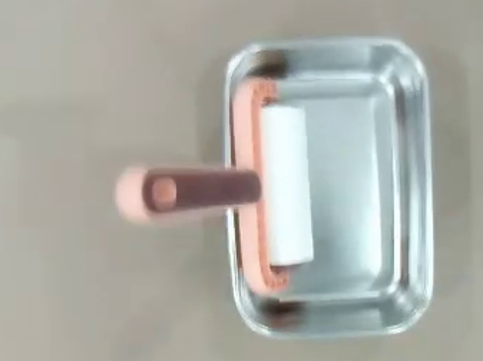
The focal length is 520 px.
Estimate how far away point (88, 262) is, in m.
0.37
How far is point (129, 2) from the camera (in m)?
0.35
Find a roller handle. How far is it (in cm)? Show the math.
Pixel: (184, 189)
Endpoints: (188, 168), (188, 212)
Size in pixels = 212 - 168 = 44 px
Physical size: about 2.1 cm
Distance from the camera = focal length * physical size / size in pixels = 520 * 2.1 / 44 = 24.8 cm
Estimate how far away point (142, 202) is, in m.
0.21
